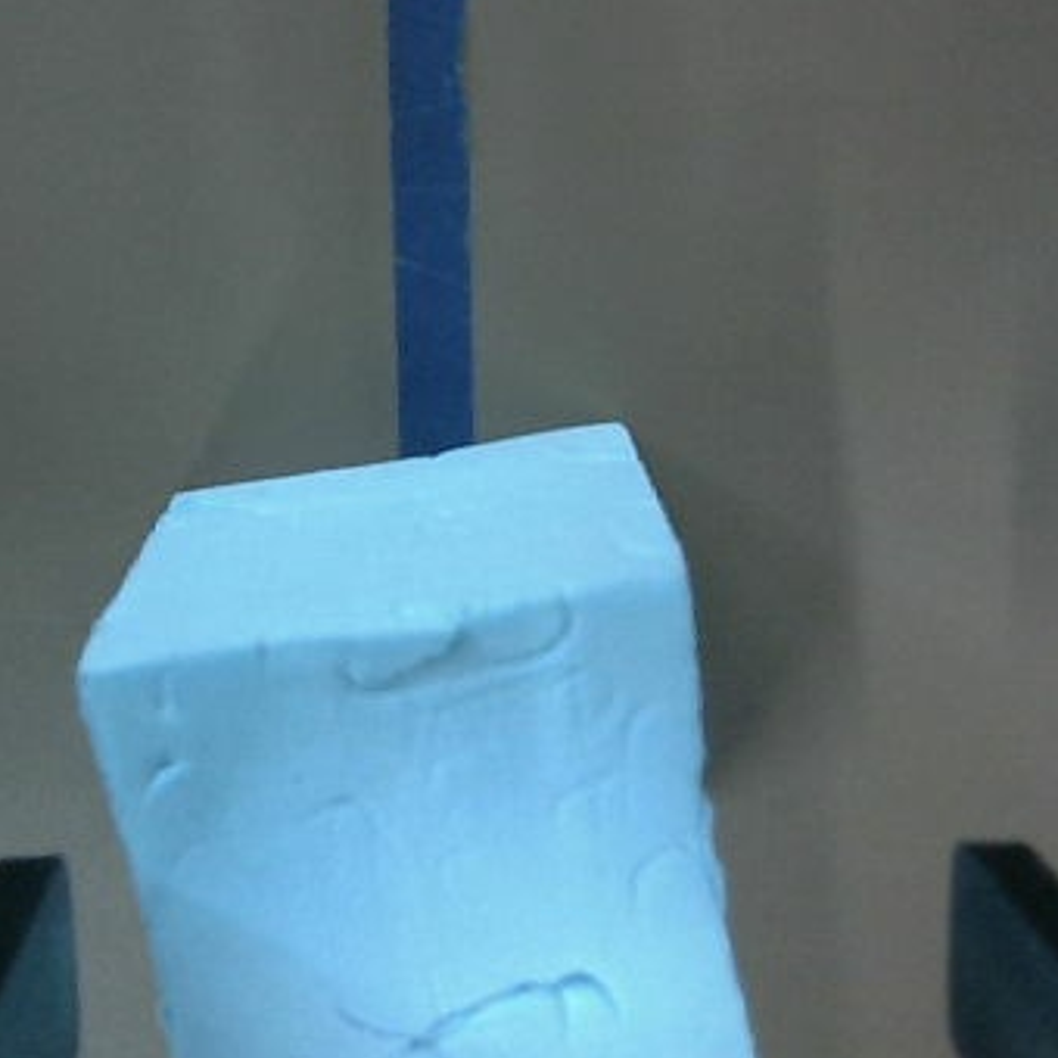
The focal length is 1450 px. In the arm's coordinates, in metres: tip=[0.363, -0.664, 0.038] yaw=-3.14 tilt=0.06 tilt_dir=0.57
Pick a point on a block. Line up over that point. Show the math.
Block: pixel (393, 695)
Where the gripper would land: (501, 882)
Offset right in the picture: about -0.010 m
Offset up in the picture: about 0.029 m
Picture right, in the arm's axes = (cos(yaw), sin(yaw)) = (cos(-3.14), sin(-3.14)) = (-1.000, -0.002)
Picture up, in the arm's axes = (-sin(yaw), cos(yaw)) = (0.002, -1.000)
Move = offset right * picture right + offset up * picture up = -0.010 * (-1.000, -0.002) + 0.029 * (0.002, -1.000) = (0.010, -0.029) m
New position = tip + move = (0.363, -0.664) + (0.010, -0.029) = (0.373, -0.693) m
Length of the move = sqrt(0.010^2 + (-0.029)^2) = 0.031 m
Already lined up (within 0.02 m)? 0.031 >= 0.02, so no
